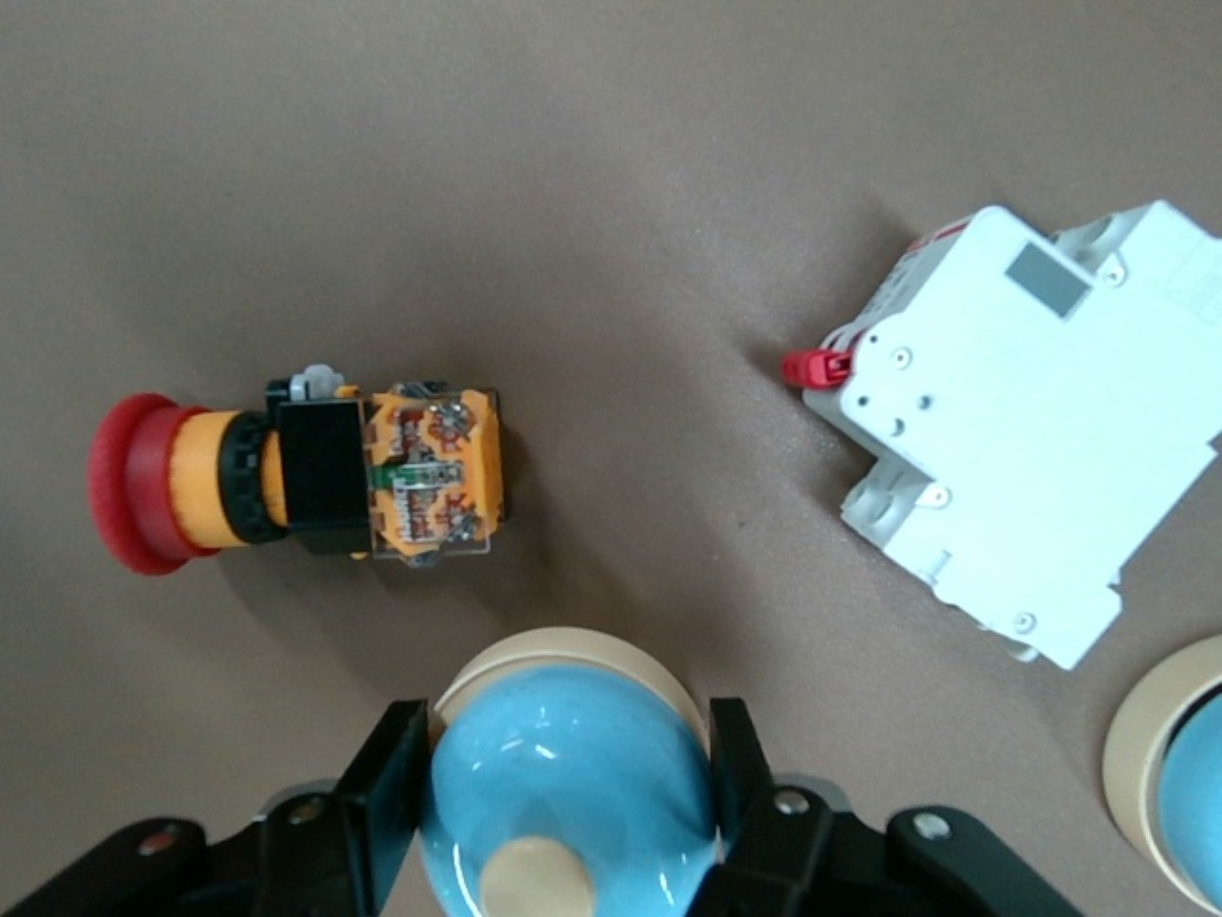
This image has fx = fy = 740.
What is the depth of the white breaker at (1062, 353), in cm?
12.5
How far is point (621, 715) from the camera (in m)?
0.138
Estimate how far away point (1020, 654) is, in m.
0.140
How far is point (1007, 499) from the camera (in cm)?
13.2
